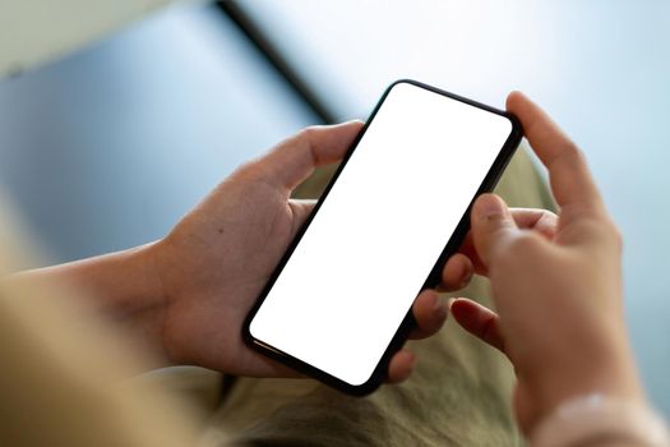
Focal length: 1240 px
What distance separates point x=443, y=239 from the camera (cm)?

55.4 centimetres.

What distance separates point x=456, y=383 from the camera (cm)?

58.1 centimetres.

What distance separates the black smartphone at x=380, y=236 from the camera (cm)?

57.0 centimetres.

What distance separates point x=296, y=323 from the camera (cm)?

56.4 centimetres.

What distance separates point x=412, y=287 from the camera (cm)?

55.4 centimetres.

